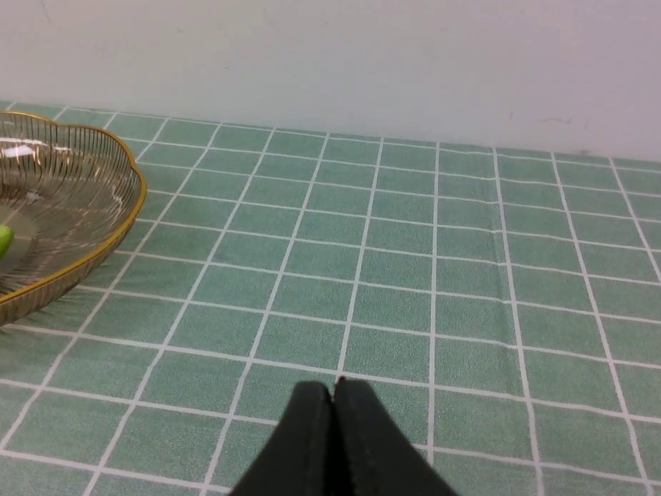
which of the point at [544, 191] and the point at [316, 474] does the camera see from farther away
The more distant is the point at [544, 191].
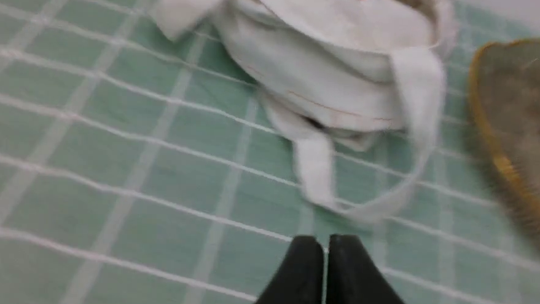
which of the point at [465, 28] and the point at [395, 56] does the camera see from farther away
The more distant is the point at [465, 28].
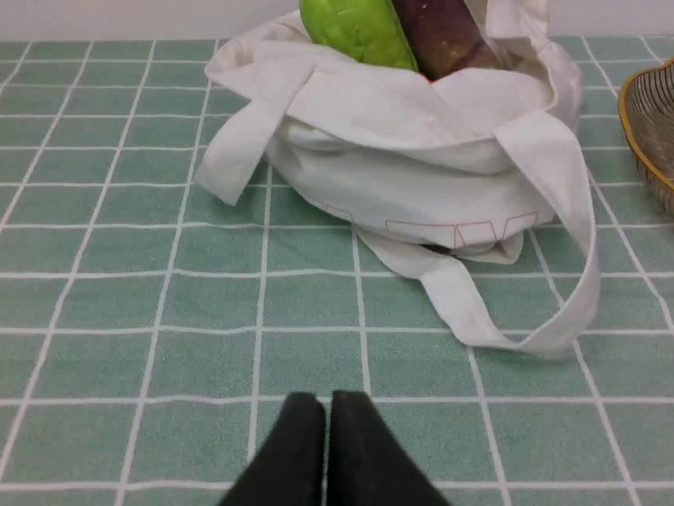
which of the point at [91, 106] and the point at [333, 174] does the camera see from farther away
The more distant is the point at [91, 106].
